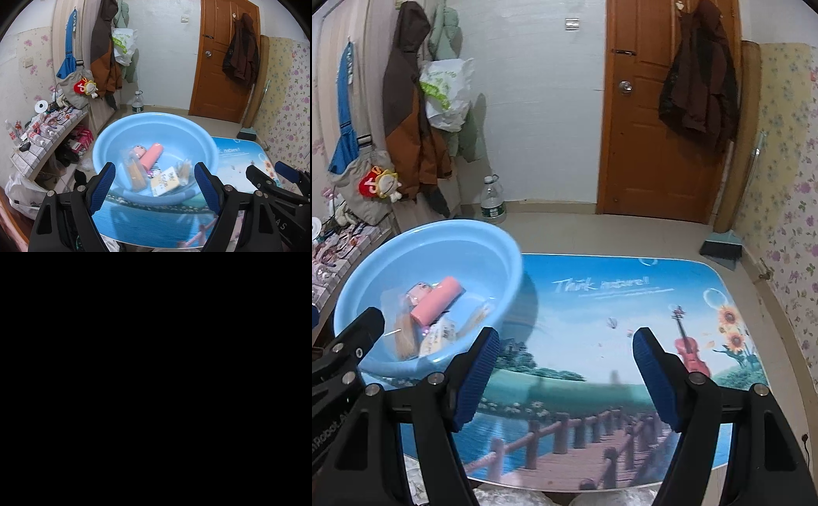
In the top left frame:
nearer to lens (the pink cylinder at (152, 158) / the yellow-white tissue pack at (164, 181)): the yellow-white tissue pack
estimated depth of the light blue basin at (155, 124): 33.5 cm
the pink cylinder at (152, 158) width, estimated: 3.5 cm
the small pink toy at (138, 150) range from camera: 30.7 cm
